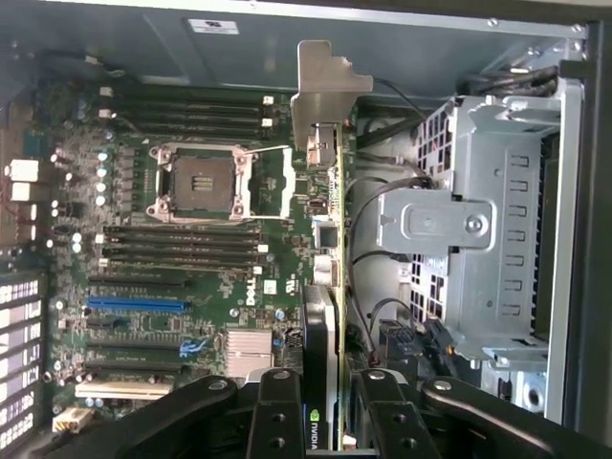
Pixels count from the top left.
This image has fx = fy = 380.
In this image, the motherboard at pixel (190, 239) is behind the metal drive cage at pixel (479, 239) by roughly 2.8 in.
The image puts the spot at pixel (602, 204) at a depth of 8.5 in.
The nearer to the camera, of the spot at pixel (18, 115) and the spot at pixel (504, 278), is the spot at pixel (504, 278).
Given the spot at pixel (452, 200) and the spot at pixel (133, 395), the farther one from the lens is the spot at pixel (133, 395).
The depth gap between the spot at pixel (76, 23) and the farther spot at pixel (289, 325) is 4.4 in.
